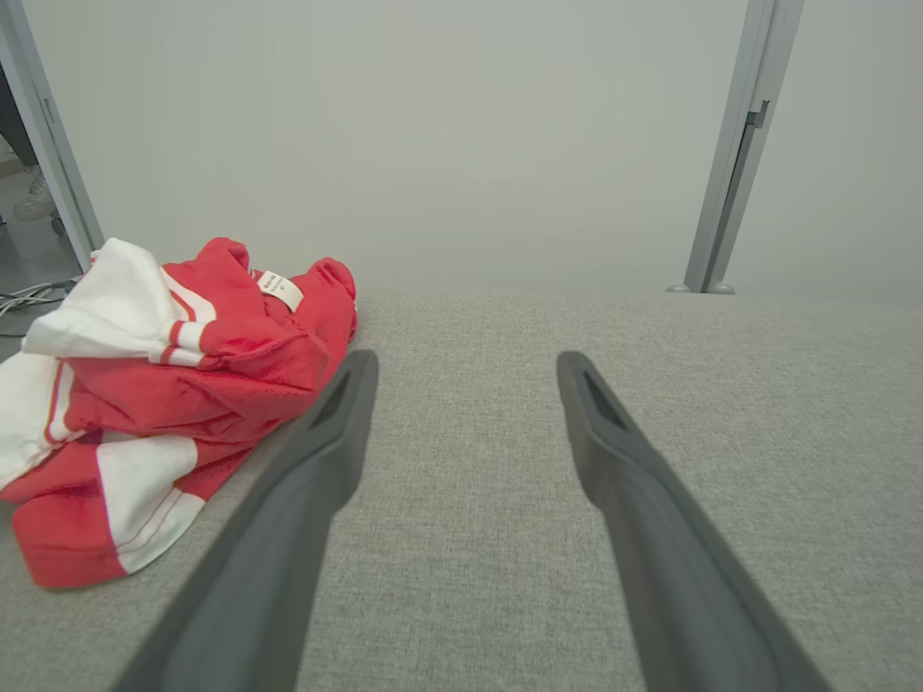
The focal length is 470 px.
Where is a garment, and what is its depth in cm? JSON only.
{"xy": [172, 363], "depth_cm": 20.5}
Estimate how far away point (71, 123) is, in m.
0.705
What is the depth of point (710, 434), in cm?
25.7
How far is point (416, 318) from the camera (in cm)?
38.2
